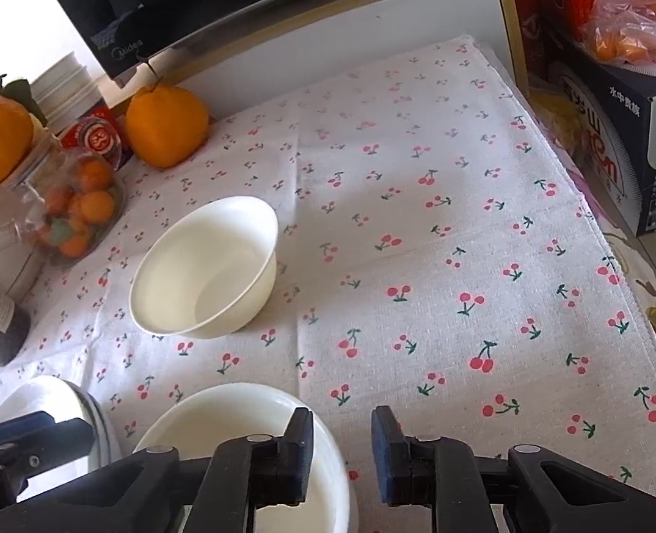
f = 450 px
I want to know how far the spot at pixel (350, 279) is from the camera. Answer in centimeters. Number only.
28.6
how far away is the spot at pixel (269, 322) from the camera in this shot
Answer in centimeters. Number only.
29.0
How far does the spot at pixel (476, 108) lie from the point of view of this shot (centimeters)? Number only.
35.7
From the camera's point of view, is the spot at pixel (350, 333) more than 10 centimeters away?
Yes
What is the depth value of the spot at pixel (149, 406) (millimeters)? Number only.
283
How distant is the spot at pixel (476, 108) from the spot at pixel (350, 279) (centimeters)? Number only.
19.4
